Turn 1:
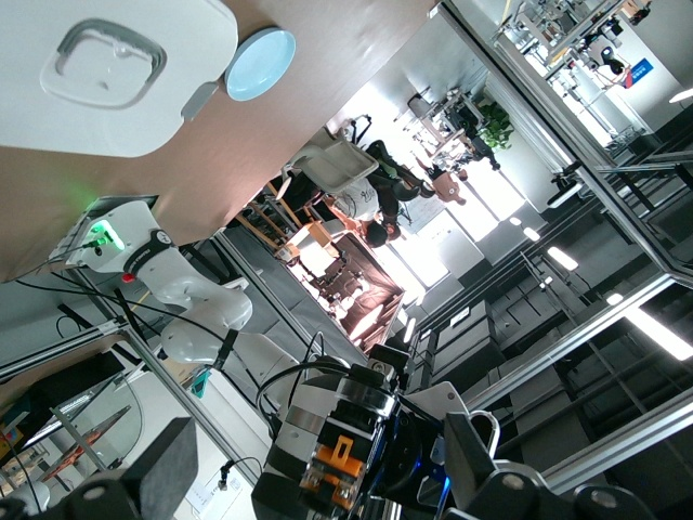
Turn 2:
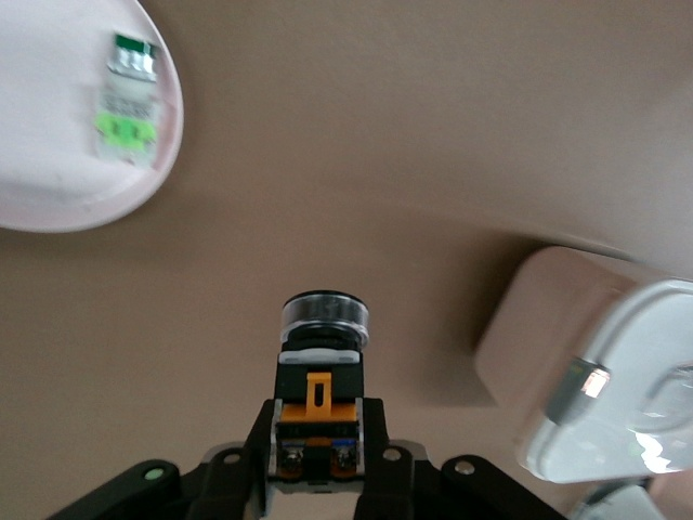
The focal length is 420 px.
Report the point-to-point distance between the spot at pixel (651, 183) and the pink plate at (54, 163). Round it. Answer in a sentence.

My estimate is 60 centimeters.

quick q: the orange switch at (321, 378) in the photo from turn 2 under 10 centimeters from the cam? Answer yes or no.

no

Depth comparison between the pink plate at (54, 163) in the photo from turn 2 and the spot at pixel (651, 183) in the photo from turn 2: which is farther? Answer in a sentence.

The spot at pixel (651, 183) in the photo from turn 2 is farther.

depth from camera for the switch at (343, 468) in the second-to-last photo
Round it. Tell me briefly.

Roughly 23 centimeters from the viewpoint.

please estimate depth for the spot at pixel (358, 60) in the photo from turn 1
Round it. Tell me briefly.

Around 129 centimeters.

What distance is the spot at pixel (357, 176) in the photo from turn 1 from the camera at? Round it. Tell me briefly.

214 centimeters from the camera.

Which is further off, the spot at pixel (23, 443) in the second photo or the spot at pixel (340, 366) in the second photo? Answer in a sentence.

The more distant is the spot at pixel (23, 443) in the second photo.

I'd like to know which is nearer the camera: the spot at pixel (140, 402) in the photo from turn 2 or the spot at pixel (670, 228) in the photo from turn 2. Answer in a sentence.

The spot at pixel (140, 402) in the photo from turn 2 is nearer.

